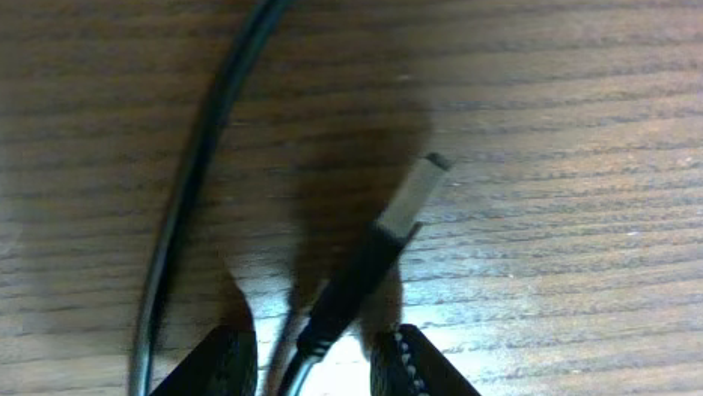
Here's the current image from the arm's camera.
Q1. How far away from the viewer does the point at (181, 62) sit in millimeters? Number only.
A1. 74

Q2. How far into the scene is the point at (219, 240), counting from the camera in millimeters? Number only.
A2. 86

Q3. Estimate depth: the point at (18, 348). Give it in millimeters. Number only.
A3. 87

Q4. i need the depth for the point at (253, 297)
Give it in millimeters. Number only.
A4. 92

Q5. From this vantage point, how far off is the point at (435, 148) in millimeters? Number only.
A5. 87

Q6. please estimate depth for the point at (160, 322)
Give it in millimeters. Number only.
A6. 90

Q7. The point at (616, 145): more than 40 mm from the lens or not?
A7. Yes

